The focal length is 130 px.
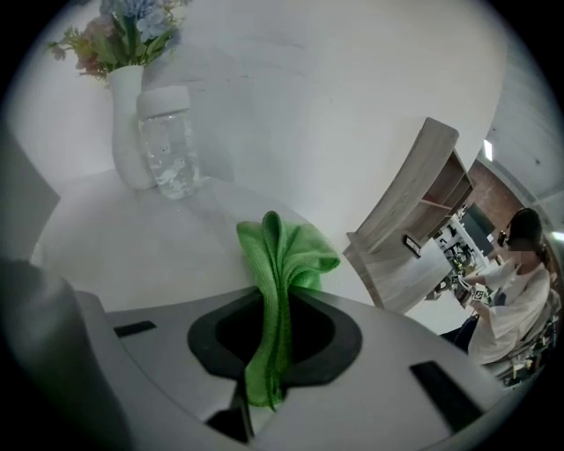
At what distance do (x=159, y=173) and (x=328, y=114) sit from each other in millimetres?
355

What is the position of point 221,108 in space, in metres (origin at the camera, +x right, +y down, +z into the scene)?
(-0.120, -0.234, 0.213)

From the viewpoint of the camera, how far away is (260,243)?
0.360 feet

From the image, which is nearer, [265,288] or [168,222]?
[265,288]

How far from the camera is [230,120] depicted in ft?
0.769

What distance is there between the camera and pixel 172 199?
0.564ft

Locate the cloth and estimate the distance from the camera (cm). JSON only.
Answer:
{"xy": [287, 252], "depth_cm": 11.0}

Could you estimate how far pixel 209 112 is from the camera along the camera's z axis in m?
0.211

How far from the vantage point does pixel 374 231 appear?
542 millimetres

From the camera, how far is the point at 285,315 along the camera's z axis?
3.54 inches

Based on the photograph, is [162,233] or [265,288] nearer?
[265,288]

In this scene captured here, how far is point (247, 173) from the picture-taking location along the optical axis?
1.078 ft

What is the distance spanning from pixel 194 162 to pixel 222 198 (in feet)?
0.216

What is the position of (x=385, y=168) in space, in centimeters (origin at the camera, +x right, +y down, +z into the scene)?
(38.1, -19.1, 38.6)

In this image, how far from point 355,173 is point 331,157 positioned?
118mm

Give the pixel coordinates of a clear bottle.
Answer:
[169,141]

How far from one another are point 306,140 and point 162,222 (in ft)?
1.102

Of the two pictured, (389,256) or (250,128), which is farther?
(389,256)

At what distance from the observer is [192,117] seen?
0.209m
